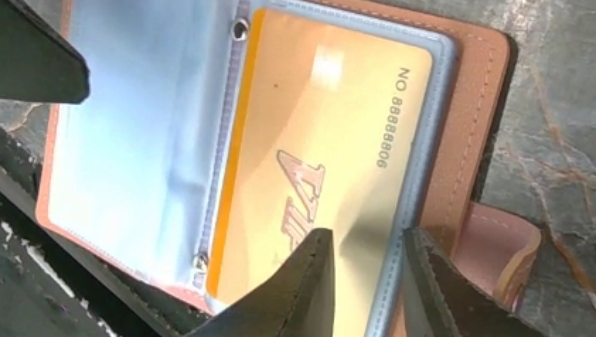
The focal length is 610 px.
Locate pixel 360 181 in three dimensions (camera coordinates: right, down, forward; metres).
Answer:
(0.016, 0.003, 0.155)

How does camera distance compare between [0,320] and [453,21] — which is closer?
[453,21]

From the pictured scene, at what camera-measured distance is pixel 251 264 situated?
0.18 metres

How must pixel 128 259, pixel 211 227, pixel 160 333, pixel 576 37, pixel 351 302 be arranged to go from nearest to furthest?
1. pixel 576 37
2. pixel 351 302
3. pixel 211 227
4. pixel 128 259
5. pixel 160 333

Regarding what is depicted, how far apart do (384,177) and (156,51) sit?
8.7 centimetres

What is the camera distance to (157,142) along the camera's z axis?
0.652 ft

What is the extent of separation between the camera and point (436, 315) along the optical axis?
3.48 inches

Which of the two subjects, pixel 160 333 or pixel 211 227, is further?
pixel 160 333

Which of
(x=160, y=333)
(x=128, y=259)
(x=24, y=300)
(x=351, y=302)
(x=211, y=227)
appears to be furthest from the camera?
(x=24, y=300)

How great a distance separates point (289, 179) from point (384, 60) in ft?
0.14

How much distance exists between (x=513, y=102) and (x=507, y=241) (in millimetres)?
33

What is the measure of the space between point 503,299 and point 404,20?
7.1 cm

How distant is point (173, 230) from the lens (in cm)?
19.8

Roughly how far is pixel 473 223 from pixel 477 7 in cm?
5.1

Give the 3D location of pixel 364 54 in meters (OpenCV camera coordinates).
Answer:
(0.017, -0.028, 0.151)

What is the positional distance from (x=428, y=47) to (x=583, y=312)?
0.07 m

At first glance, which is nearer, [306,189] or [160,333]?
[306,189]

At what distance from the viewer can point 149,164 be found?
0.662 ft

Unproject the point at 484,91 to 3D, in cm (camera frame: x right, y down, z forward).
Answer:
(4.4, -1.8, 13.8)

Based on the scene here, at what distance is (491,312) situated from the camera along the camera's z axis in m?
0.09

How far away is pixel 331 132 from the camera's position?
0.521 ft

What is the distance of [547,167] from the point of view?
0.13 m

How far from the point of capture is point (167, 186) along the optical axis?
0.650 feet
